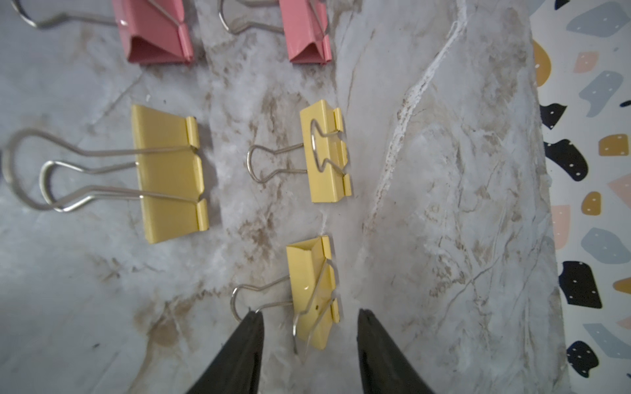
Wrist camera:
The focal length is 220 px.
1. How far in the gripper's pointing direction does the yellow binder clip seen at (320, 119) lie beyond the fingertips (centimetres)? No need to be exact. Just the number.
6
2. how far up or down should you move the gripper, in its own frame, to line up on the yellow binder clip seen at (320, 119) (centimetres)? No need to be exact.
up: 7
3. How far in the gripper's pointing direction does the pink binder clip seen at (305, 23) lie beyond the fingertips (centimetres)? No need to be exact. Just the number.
7
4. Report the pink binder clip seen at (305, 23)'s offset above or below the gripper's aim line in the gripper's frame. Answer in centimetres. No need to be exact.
up: 11
